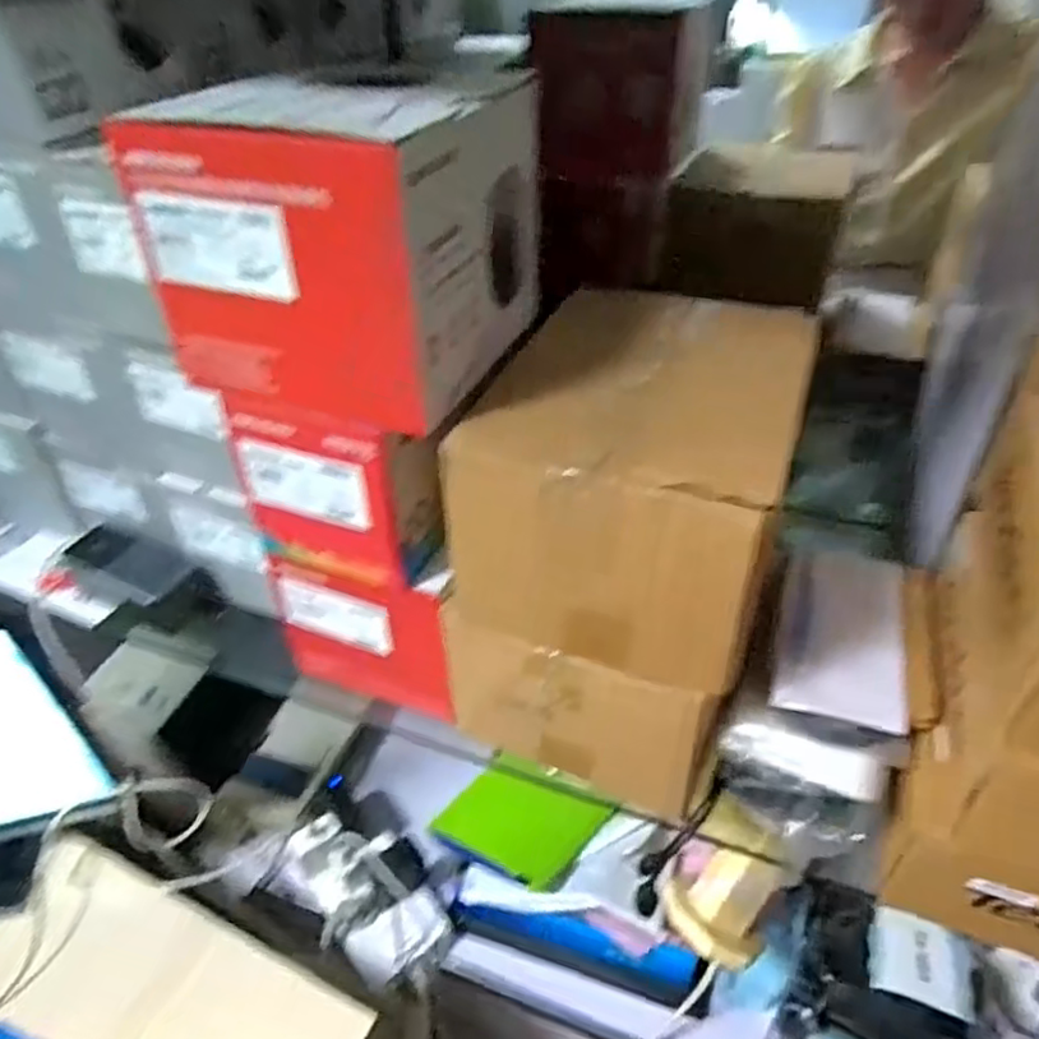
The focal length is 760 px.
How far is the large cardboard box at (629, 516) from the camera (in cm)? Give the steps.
Opposite edges: (660, 293), (572, 656)
True size ≈ 24.7 cm
Size in the image = √((660 - 572)² + (656 - 293)²) = 374 px
Depth = focal length · true size / size in the image = 760 · 24.7 / 374 = 50.2 cm
